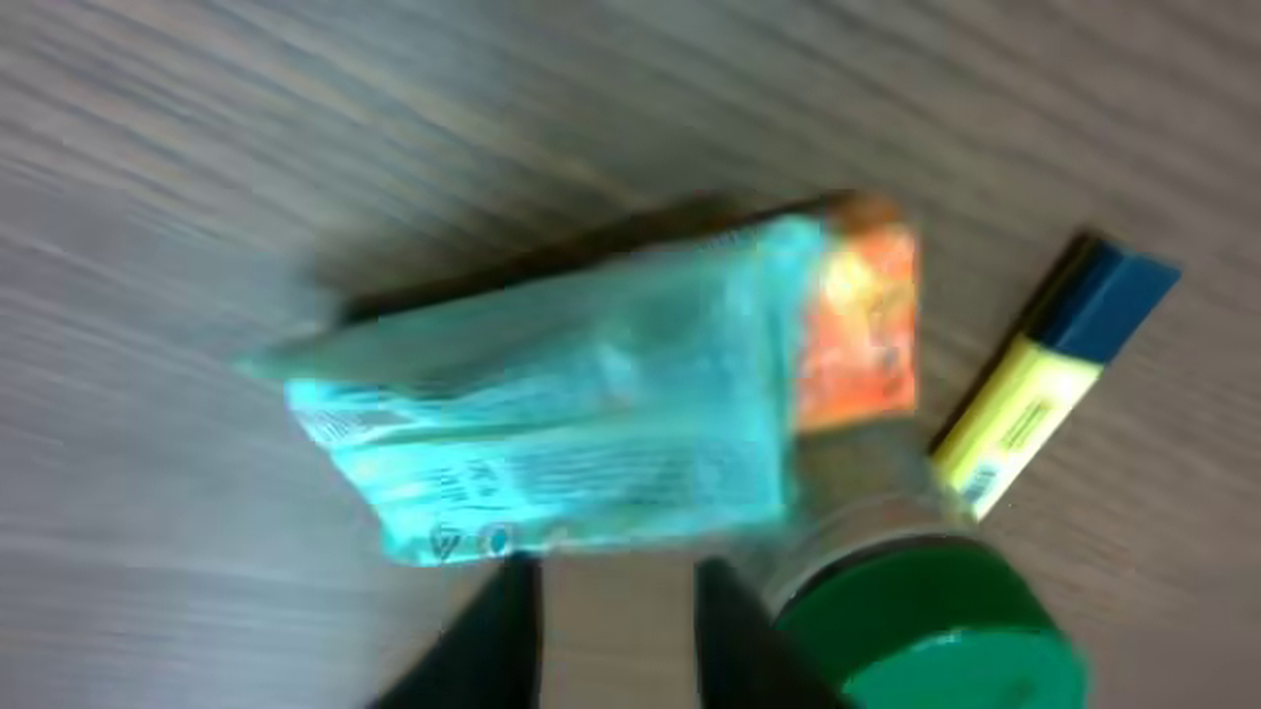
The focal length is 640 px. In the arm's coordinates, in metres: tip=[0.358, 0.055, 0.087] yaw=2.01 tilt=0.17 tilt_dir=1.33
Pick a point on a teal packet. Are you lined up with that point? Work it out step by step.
Teal packet: pixel (548, 414)
Spot straight below the gripper: (591, 379)
Offset right in the picture ≈ -0.010 m
Offset up in the picture ≈ -0.010 m
Picture right, in the arm's axes = (cos(yaw), sin(yaw)) = (cos(2.01), sin(2.01)) = (-0.425, 0.905)
Picture up, in the arm's axes = (-sin(yaw), cos(yaw)) = (-0.905, -0.425)
Move = offset right × picture right + offset up × picture up = -0.010 × (-0.425, 0.905) + (-0.010) × (-0.905, -0.425) = (0.013, -0.005) m
New position = tip + move = (0.358, 0.055) + (0.013, -0.005) = (0.371, 0.050) m
Distance to move = √(0.013² + (-0.005)²) = 0.014 m
Lined up (within 0.02 m)? 0.014 < 0.02, so yes
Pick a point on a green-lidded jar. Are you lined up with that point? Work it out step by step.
Green-lidded jar: pixel (913, 617)
Spot straight below the gripper: (591, 379)
Offset right in the picture ≈ 0.065 m
Offset up in the picture ≈ -0.042 m
Picture right, in the arm's axes = (cos(yaw), sin(yaw)) = (cos(2.01), sin(2.01)) = (-0.425, 0.905)
Picture up, in the arm's axes = (-sin(yaw), cos(yaw)) = (-0.905, -0.425)
Move = offset right × picture right + offset up × picture up = 0.065 × (-0.425, 0.905) + (-0.042) × (-0.905, -0.425) = (0.010, 0.077) m
New position = tip + move = (0.358, 0.055) + (0.010, 0.077) = (0.368, 0.132) m
Distance to move = √(0.010² + 0.077²) = 0.078 m
Lined up (within 0.02 m)? 0.078 ≥ 0.02, so no
